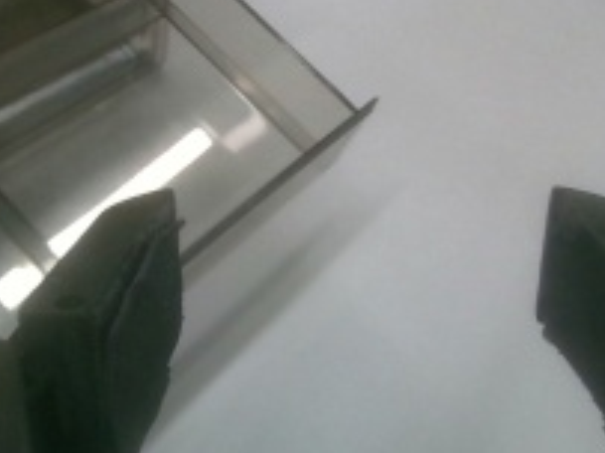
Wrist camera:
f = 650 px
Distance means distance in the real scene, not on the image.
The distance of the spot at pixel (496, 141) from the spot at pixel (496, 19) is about 7.0 cm.
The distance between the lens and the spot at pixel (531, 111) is 25.7 cm.
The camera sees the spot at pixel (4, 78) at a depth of 16.5 cm.
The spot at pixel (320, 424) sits 17.7 cm from the camera.
